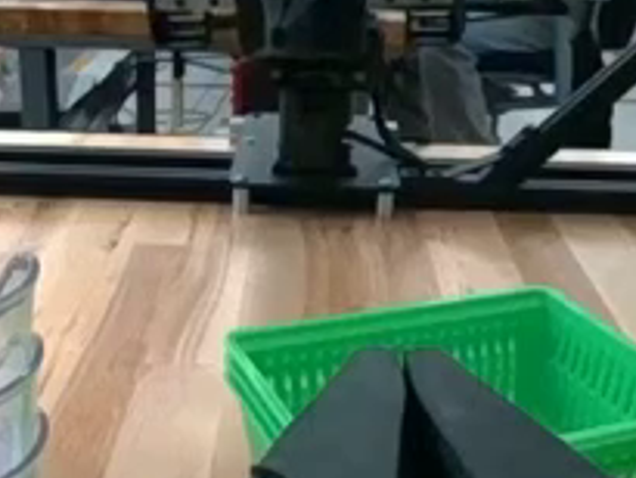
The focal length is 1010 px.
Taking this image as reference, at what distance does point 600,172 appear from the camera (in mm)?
789

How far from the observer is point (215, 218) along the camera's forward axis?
72.4 centimetres

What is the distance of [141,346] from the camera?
0.54m

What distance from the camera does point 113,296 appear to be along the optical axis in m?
0.60

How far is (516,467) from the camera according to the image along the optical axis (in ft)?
0.25

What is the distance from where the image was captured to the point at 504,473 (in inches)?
2.97

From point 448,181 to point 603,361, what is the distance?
0.36 meters

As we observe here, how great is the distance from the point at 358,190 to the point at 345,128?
5.1 centimetres

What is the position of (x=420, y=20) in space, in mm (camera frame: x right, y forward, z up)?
(64, 628, 137)

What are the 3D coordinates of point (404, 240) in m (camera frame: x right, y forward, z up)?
(0.060, 0.695, -0.001)

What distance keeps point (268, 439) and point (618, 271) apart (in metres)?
0.37

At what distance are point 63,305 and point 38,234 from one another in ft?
0.39

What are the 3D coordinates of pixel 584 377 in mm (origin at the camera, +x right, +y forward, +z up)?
(111, 419, -57)

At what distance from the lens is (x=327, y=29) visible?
24.54 inches

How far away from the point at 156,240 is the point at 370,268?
147 mm

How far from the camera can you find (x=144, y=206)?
74.8cm

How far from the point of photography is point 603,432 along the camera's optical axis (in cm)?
33.6
